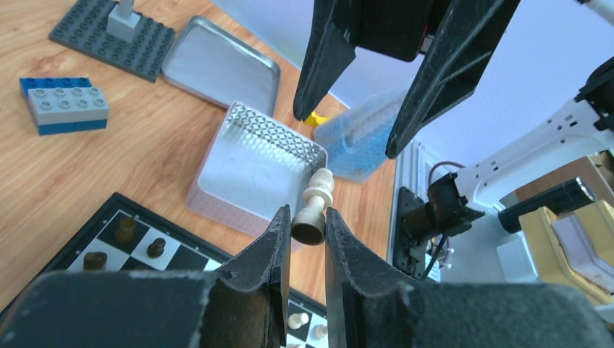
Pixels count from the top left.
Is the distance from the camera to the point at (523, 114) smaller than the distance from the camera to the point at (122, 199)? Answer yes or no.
No
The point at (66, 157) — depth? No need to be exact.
Roughly 338 mm
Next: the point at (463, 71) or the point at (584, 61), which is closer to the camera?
The point at (463, 71)
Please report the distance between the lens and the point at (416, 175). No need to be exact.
Roughly 749 mm
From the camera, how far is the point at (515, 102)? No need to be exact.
Roughly 716 mm
